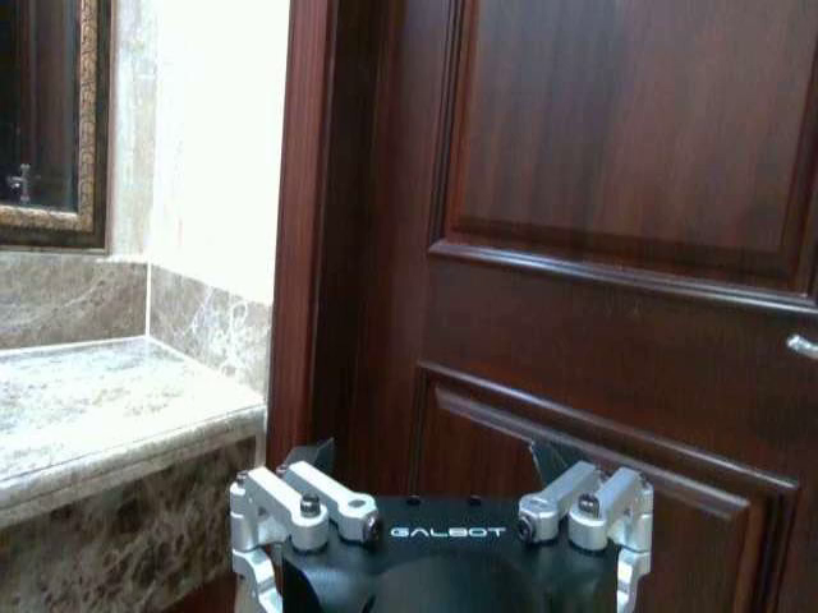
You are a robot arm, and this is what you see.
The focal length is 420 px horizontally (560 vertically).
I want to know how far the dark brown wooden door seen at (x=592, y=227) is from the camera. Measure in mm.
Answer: roughly 508mm
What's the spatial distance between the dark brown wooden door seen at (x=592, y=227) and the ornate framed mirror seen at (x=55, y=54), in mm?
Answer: roughly 845mm
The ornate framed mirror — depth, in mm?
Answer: roughly 666mm
